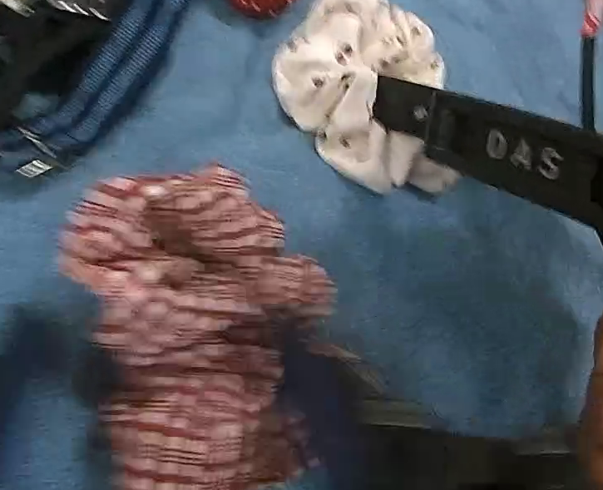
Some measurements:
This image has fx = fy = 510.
The spot at 506,255 has a depth from the camera of 20.3 cm.
As far as I can tell, the spot at 105,228 is 9.8 cm from the camera.
Measured from the camera, the closer of the spot at 313,381 and the spot at 512,394 is the spot at 313,381.
The picture puts the spot at 359,12 at a depth of 17.6 cm.
The z-distance from the camera to the spot at 422,223 is 19.0 cm.
Looking through the camera, the spot at 60,478 is about 10.1 cm away.
The straight-line distance between the spot at 313,381 and the spot at 506,255 is 13.8 cm.
